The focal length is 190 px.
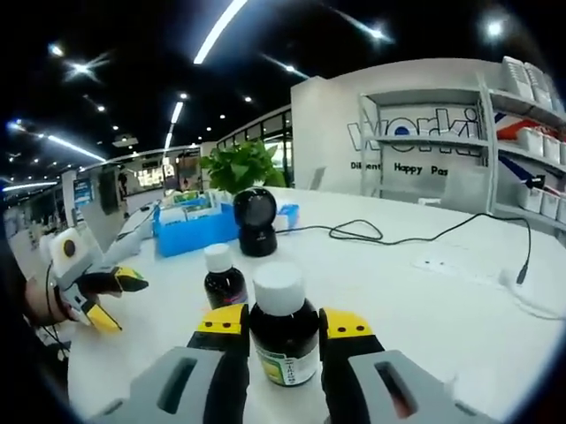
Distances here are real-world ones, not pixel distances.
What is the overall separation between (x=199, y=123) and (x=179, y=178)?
2091 millimetres

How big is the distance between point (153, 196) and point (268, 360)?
5018mm

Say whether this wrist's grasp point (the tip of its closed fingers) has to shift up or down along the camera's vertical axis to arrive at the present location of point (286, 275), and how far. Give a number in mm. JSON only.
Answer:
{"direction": "up", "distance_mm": 24}

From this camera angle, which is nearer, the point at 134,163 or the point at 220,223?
the point at 220,223

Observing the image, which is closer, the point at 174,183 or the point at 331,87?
the point at 331,87

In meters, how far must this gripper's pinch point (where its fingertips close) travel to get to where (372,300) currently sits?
0.148

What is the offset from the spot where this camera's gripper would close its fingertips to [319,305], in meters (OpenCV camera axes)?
(0.027, 0.061, 0.100)

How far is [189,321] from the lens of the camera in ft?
0.636

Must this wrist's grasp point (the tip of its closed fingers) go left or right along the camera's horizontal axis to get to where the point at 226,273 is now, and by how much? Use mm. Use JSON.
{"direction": "left", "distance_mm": 77}

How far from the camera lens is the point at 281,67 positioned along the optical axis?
2430 millimetres

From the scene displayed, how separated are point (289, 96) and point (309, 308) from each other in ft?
14.641

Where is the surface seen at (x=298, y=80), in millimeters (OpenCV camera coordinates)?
(151, -2643, 2893)

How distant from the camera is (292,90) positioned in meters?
2.997

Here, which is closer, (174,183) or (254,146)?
(254,146)

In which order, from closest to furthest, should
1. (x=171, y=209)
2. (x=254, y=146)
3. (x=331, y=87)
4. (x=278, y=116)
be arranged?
(x=171, y=209), (x=254, y=146), (x=331, y=87), (x=278, y=116)

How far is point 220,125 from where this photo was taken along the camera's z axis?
5225 mm

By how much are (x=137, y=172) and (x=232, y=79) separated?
4.600 m

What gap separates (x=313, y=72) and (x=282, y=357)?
11.746ft

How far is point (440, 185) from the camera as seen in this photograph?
1727mm

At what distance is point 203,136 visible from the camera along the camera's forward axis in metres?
5.896

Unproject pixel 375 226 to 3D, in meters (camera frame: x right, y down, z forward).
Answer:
(0.243, 0.025, 0.498)

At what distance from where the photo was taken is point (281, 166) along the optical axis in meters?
4.430

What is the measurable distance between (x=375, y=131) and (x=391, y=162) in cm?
49.4

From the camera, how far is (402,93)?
1474 mm

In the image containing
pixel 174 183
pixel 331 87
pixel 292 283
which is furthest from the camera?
pixel 174 183

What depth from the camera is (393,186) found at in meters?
2.222

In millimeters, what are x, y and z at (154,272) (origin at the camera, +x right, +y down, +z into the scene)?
(-288, 115, 307)
